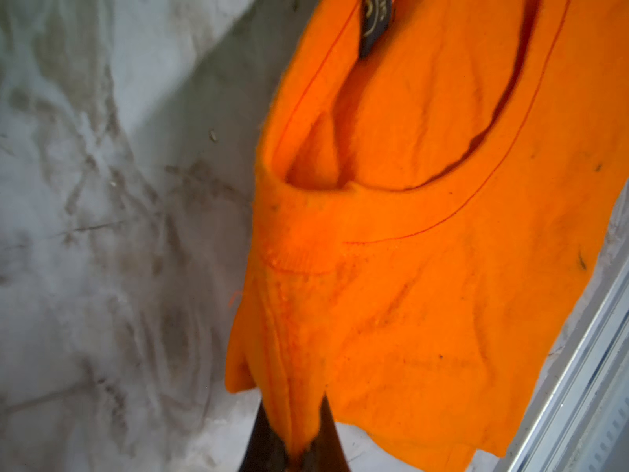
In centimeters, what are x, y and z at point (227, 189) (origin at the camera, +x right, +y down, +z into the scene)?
(-3.3, -1.6, 9.6)

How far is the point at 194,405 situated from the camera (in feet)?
0.33

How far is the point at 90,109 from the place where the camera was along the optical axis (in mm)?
78

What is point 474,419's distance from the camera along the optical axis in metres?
0.16

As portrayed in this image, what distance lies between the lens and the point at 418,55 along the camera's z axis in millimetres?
102

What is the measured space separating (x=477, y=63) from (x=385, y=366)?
0.13 meters

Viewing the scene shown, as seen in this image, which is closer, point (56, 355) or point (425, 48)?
point (56, 355)

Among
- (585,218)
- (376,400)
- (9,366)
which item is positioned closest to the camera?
(9,366)

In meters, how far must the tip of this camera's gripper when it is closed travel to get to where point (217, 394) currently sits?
0.04

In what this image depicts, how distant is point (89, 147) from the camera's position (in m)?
0.08

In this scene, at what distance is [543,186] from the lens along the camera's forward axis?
0.15m

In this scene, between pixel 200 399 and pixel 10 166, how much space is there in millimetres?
96

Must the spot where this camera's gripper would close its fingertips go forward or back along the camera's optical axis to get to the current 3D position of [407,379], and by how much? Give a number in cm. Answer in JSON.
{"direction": "forward", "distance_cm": 3.4}

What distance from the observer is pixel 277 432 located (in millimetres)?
65

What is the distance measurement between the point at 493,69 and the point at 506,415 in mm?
188

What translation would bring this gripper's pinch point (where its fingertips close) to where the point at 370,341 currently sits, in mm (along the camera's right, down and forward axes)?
(30, -10, 21)

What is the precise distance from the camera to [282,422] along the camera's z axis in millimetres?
68

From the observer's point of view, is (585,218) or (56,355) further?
(585,218)

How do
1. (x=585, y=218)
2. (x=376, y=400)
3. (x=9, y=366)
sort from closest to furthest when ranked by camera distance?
(x=9, y=366), (x=376, y=400), (x=585, y=218)

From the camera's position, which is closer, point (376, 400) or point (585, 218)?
point (376, 400)

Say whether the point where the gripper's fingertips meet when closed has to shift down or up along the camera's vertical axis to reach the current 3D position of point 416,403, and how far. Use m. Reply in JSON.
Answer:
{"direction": "down", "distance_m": 0.025}

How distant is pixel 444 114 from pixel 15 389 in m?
0.18

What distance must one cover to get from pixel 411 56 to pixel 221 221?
0.09 m

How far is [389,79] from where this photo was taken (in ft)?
0.32

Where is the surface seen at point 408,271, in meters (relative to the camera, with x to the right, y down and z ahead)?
(0.040, 0.015, 0.117)

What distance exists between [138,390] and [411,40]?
155mm

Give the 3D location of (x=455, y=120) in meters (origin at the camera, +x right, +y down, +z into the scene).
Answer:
(0.058, -0.045, 0.115)
